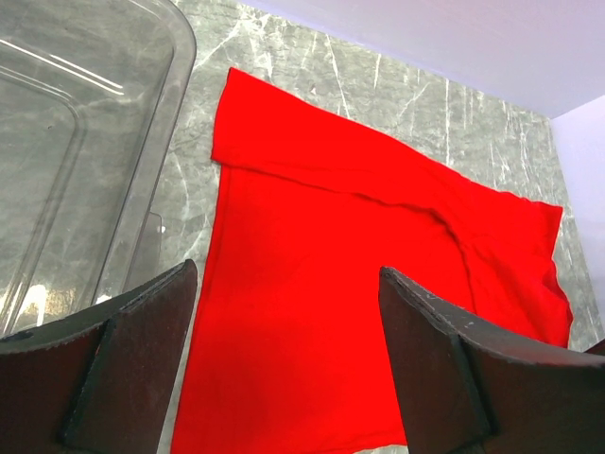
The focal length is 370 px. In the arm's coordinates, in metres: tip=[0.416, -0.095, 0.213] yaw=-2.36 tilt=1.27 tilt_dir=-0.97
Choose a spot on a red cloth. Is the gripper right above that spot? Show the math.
Red cloth: pixel (326, 200)
Going straight down, the gripper lands at: (176, 316)
Error right in the image ≈ 0.147 m
Error up in the image ≈ 0.136 m
Image right, in the arm's axes = (cos(yaw), sin(yaw)) = (cos(-2.36), sin(-2.36)) = (-0.710, -0.704)
Image up, in the arm's axes = (-sin(yaw), cos(yaw)) = (0.704, -0.710)
Move = error right · image right + error up · image up = 0.147 · (-0.710, -0.704) + 0.136 · (0.704, -0.710) = (-0.009, -0.200) m
Target = tip + move = (0.416, -0.095) + (-0.009, -0.200) = (0.407, -0.295) m
Length of the move = √((-0.009)² + (-0.200)²) = 0.200 m
Lined up (within 0.02 m)? 0.200 ≥ 0.02, so no
